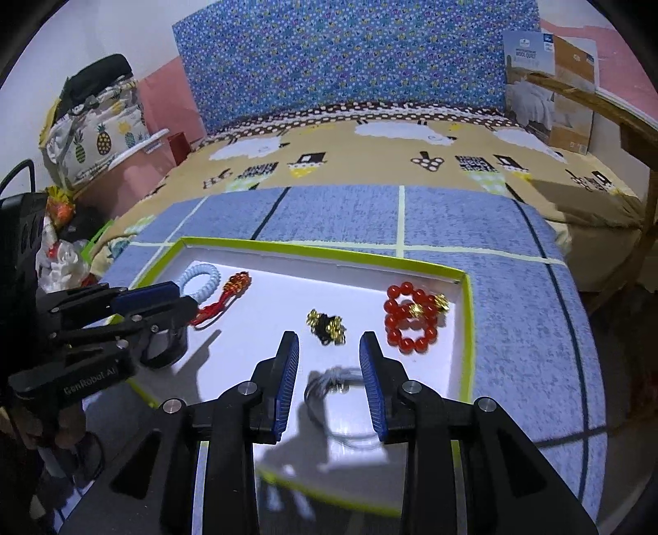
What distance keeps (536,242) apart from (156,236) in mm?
512

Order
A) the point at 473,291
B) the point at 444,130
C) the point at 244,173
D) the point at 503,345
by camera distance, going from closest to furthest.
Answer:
1. the point at 503,345
2. the point at 473,291
3. the point at 244,173
4. the point at 444,130

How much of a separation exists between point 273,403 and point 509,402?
143mm

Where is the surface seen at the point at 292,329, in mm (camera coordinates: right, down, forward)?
(-25, 39, 181)

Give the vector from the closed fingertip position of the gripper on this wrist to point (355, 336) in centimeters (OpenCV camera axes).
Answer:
(1.8, 0.5, 4.0)

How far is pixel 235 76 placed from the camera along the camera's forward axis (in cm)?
95.8

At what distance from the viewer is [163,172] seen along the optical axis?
915mm

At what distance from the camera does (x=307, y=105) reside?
3.533ft

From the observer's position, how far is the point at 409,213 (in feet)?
0.84

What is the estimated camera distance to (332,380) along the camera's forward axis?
0.460ft

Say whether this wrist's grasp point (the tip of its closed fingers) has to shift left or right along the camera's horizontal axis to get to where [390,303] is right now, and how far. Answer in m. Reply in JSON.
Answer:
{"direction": "right", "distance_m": 0.041}

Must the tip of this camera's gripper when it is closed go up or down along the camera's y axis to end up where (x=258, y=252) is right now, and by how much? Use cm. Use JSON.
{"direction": "up", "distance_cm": 5.7}

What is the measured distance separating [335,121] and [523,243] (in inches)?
36.42

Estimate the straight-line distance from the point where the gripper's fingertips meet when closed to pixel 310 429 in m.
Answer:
0.05

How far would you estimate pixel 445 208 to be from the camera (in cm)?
25.5

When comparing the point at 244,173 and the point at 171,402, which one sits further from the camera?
the point at 244,173

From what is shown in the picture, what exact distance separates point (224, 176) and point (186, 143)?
2.739ft

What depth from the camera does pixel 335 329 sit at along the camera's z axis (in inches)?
6.42

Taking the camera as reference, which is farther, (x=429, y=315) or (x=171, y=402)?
(x=429, y=315)

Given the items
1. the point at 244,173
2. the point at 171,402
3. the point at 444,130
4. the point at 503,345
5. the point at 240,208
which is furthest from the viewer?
the point at 444,130

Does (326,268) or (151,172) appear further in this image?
(151,172)

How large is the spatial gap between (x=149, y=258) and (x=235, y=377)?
24.7 cm

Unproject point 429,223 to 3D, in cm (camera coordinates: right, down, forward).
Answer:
(10.6, -5.5, 24.2)

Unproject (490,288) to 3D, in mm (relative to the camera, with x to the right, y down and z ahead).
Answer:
(133, 10, 175)

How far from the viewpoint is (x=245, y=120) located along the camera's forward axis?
115.2 cm

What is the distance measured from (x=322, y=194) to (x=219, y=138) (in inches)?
41.33

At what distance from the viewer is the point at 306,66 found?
0.91 m
